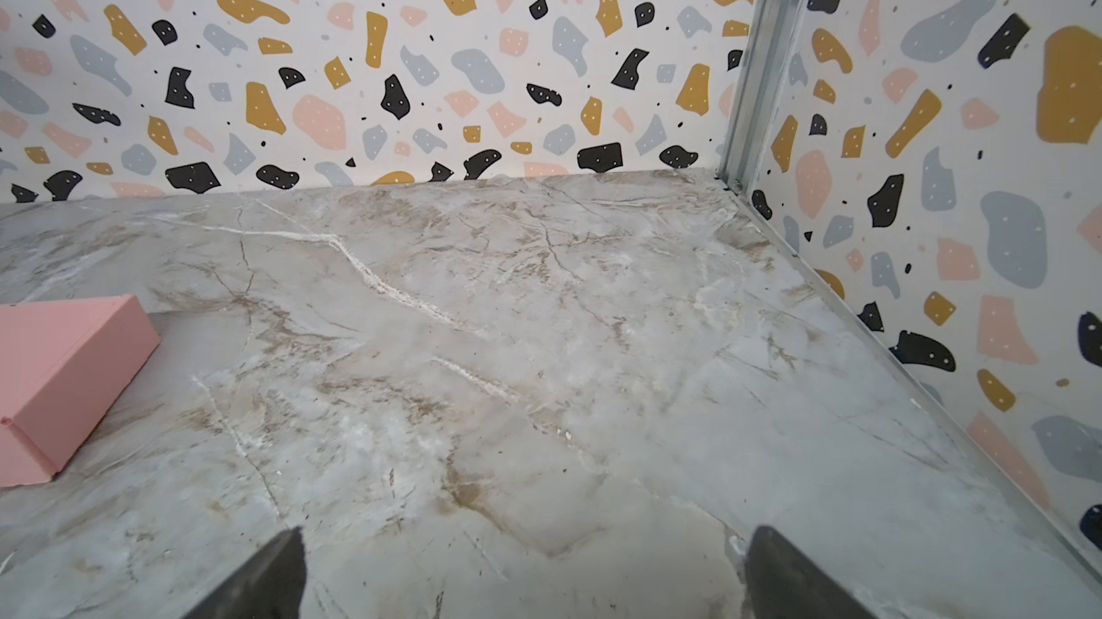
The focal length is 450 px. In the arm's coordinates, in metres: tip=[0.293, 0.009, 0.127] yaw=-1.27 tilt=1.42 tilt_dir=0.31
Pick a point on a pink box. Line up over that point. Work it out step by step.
Pink box: at (14, 379)
Spot straight below the gripper: below the image
Error right in the image ≈ -0.274 m
Error up in the image ≈ 0.127 m
Image right, in the arm's axes = (cos(yaw), sin(yaw)) = (cos(-1.27), sin(-1.27)) = (0.296, -0.955)
Image up, in the arm's axes = (-sin(yaw), cos(yaw)) = (0.955, 0.296)
Move = error right × image right + error up × image up = -0.274 × (0.296, -0.955) + 0.127 × (0.955, 0.296) = (0.040, 0.299) m
New position = tip + move = (0.293, 0.009) + (0.040, 0.299) = (0.333, 0.308) m
Distance to move = √(0.040² + 0.299²) = 0.302 m
Already lined up (within 0.02 m)? 0.302 ≥ 0.02, so no
